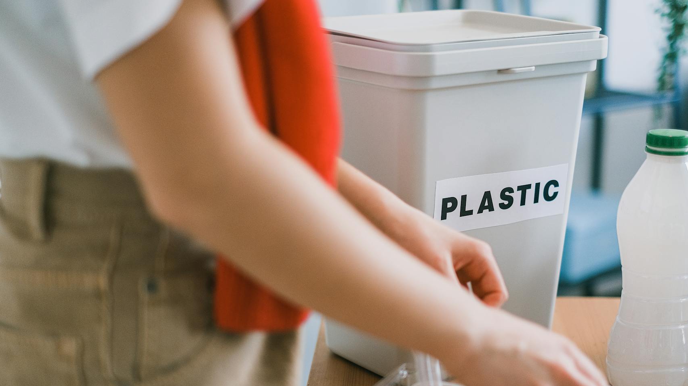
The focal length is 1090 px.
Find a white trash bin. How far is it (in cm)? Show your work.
Pixel: (467, 137)
Edge pixels: (451, 10), (504, 307)
Apparent size = √((504 − 451)² + (307 − 10)²) = 302 px
Real size ≈ 26.7 cm
Distance from the camera = focal length × real size / apparent size = 1090 × 26.7 / 302 = 96.4 cm
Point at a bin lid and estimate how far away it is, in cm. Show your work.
Pixel: (451, 30)
Edge pixels: (326, 28), (598, 30)
Apparent size = √((598 − 326)² + (30 − 28)²) = 272 px
Real size ≈ 26.1 cm
Distance from the camera = focal length × real size / apparent size = 1090 × 26.1 / 272 = 104.6 cm
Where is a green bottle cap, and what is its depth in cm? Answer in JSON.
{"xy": [669, 142], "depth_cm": 93.4}
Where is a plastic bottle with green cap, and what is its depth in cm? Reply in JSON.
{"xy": [657, 271], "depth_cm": 97.9}
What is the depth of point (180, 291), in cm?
69.2
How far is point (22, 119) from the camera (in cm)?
66.7
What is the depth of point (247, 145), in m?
0.603
